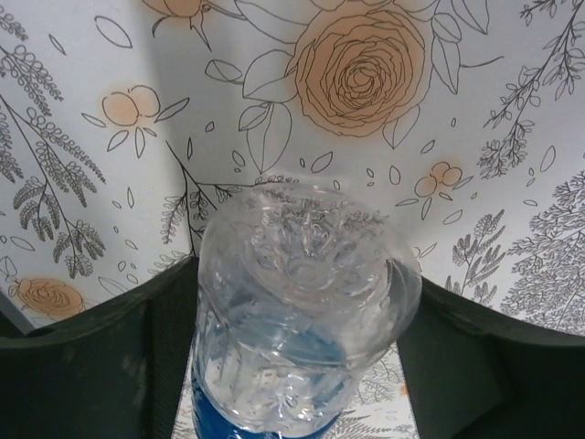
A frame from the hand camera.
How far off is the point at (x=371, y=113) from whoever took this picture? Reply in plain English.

The point at (x=371, y=113) sits 114 millimeters from the camera.

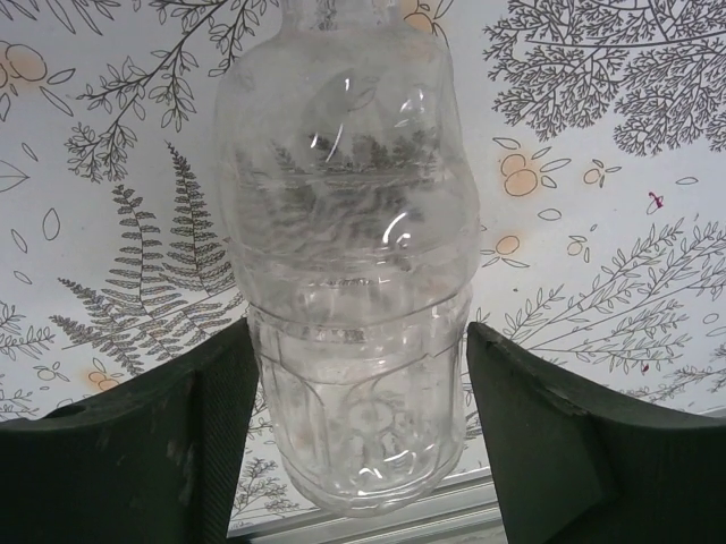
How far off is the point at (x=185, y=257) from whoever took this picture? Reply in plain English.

The point at (x=185, y=257) sits 156 millimeters from the camera.

